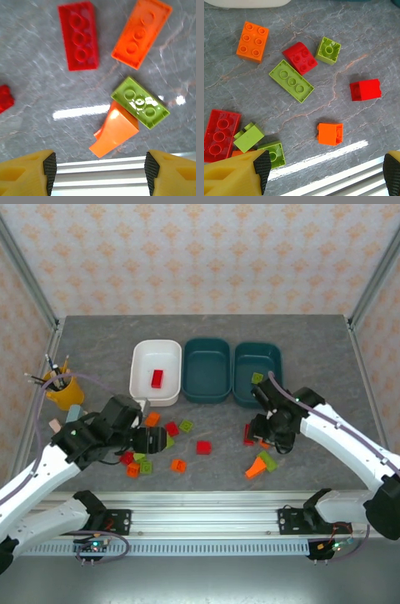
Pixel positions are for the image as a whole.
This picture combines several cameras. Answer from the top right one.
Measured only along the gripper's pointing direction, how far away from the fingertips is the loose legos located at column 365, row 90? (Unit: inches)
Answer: 6.7
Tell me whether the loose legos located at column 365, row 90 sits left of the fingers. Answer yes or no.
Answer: No.
